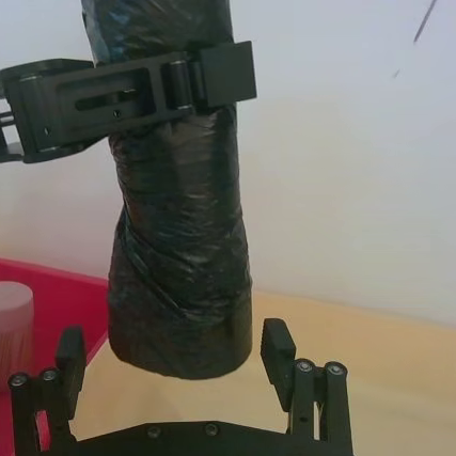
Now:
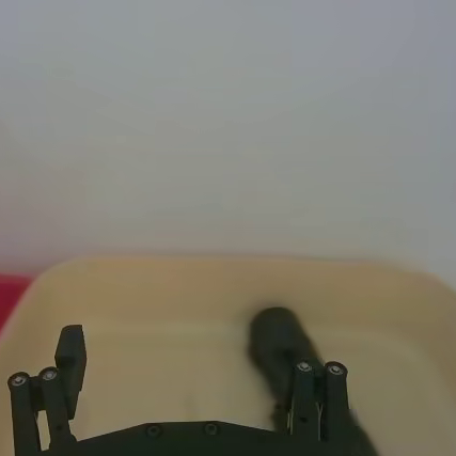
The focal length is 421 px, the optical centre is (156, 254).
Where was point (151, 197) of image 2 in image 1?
[267, 228]
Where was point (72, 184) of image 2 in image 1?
hidden
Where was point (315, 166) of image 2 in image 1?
[436, 217]
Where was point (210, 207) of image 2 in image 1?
[323, 246]
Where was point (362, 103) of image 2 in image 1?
out of view
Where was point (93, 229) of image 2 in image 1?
hidden
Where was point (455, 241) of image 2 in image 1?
out of view
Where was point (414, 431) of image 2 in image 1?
out of view
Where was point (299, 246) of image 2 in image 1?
[407, 297]
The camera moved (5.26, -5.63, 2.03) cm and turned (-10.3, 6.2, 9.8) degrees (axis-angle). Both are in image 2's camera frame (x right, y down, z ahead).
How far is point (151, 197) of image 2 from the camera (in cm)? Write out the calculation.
In image 1: (267, 228)
Lens distortion: small
With the camera's turn undone = (267, 228) rotated by (10.3, -6.2, -9.8) degrees = (210, 137)
Parallax in y = 137 - 197 = -60 px
Pixels from centre = 137 - 254 = -117 px
Depth = (focal length * move down - pixels from centre * move ahead) / parallax = (421 * (-5.63) - (-117) * 2.03) / (-60) = (-2370.23 - (-237.51)) / (-60) = -2132.72 / (-60) = 35.5 cm
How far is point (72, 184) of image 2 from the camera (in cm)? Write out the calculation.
In image 1: hidden, so can't triangulate
Depth by eye: about 35.9 cm
